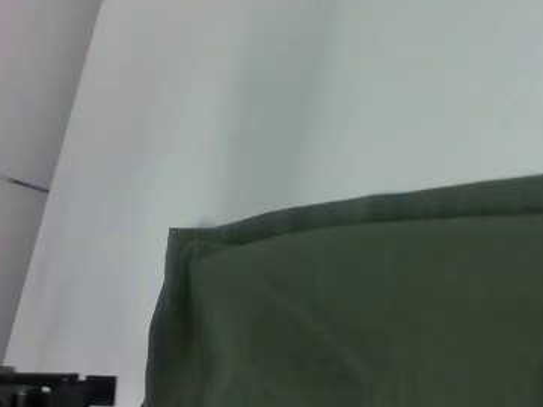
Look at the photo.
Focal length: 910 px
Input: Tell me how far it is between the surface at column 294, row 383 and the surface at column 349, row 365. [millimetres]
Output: About 41 mm apart.
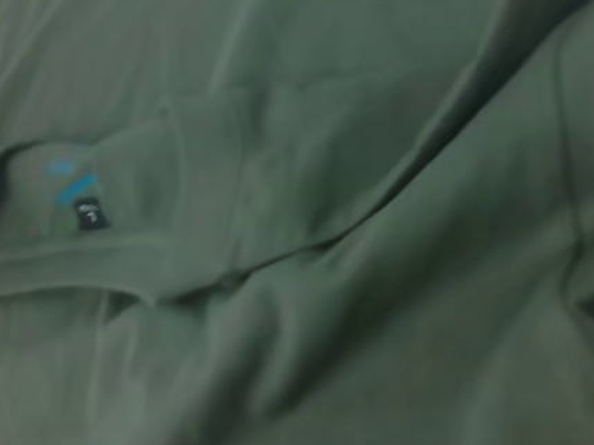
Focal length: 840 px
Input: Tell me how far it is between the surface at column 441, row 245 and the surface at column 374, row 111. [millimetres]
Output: About 61 mm apart.
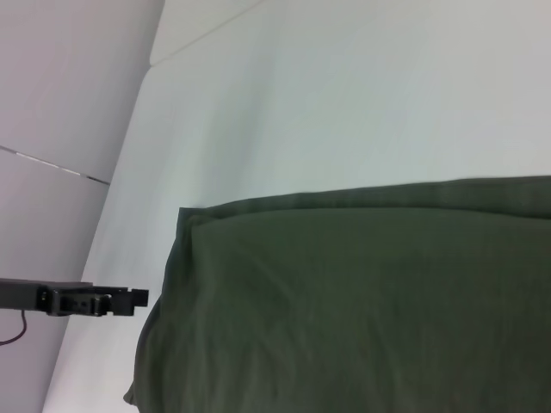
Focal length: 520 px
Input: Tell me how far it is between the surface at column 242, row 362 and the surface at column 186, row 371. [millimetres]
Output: About 80 mm apart.
